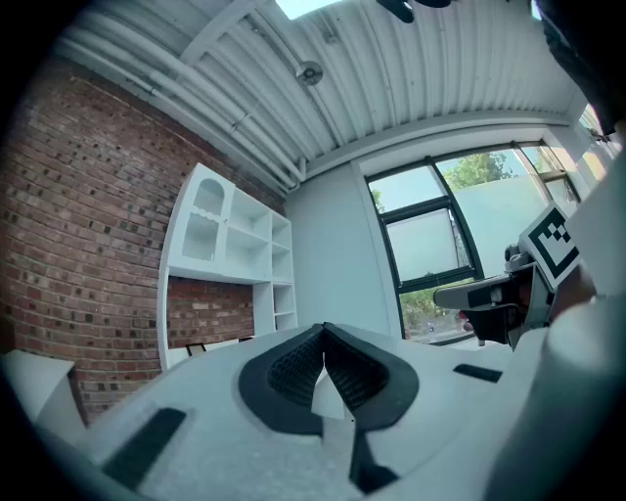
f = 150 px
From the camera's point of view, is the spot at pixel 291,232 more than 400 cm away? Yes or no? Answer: No.
